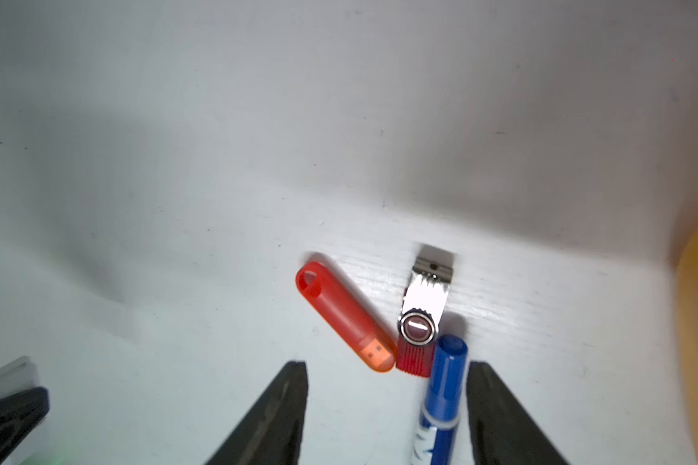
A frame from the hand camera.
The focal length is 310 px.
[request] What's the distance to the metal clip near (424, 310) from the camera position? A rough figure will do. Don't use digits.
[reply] Fourteen centimetres.
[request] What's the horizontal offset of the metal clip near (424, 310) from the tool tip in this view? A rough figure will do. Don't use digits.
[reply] Right by two centimetres.
